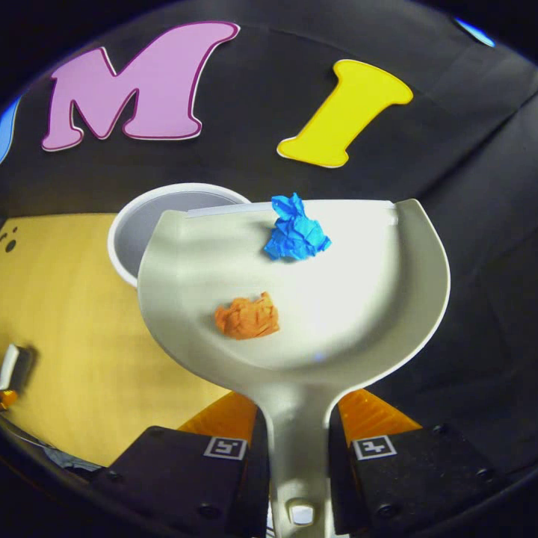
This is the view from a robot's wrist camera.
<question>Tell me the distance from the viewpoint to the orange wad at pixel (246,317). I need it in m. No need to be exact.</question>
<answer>0.16 m.</answer>
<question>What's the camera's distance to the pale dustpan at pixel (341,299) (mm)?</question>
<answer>171 mm.</answer>
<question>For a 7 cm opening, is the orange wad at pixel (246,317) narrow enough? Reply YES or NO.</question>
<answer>YES.</answer>
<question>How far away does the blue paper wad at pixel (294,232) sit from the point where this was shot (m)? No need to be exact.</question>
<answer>0.17 m.</answer>
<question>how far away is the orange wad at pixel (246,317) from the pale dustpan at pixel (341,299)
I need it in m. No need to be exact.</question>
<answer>0.07 m.</answer>
